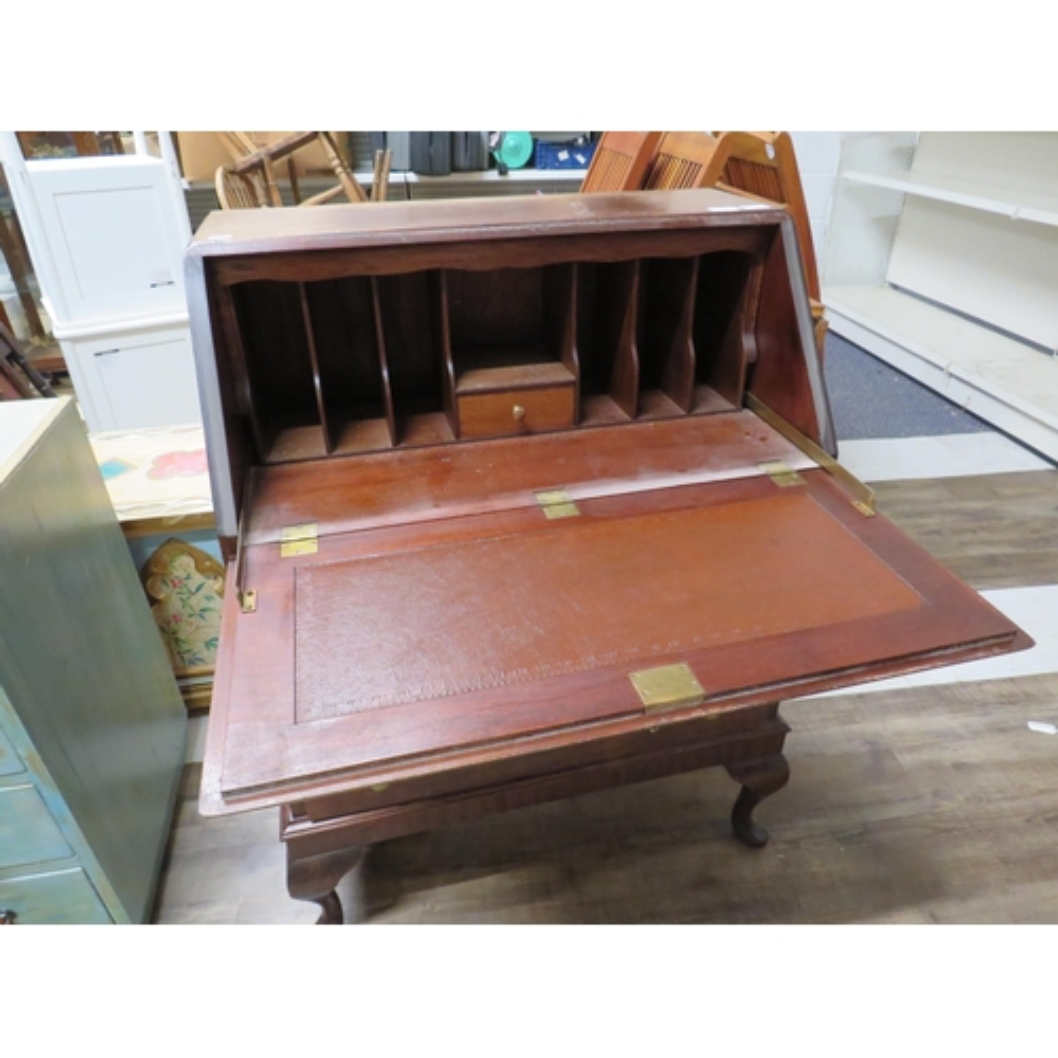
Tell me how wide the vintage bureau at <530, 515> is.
The vintage bureau at <530, 515> is approximately 0.69 m in width.
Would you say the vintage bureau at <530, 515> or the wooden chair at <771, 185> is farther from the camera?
Out of the vintage bureau at <530, 515> and the wooden chair at <771, 185>, the one further from the camera is the wooden chair.
